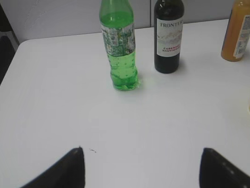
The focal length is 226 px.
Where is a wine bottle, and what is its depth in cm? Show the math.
Location: (168, 35)
Edges: (154, 36), (181, 37)
Apparent size = sqrt((181 - 154)^2 + (37 - 36)^2) = 27 px
Physical size: about 5.7 cm
Depth = focal length * physical size / apparent size = 226 * 5.7 / 27 = 47.7 cm
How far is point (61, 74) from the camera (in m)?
0.557
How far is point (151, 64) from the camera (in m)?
0.572
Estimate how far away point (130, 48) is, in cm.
43.4
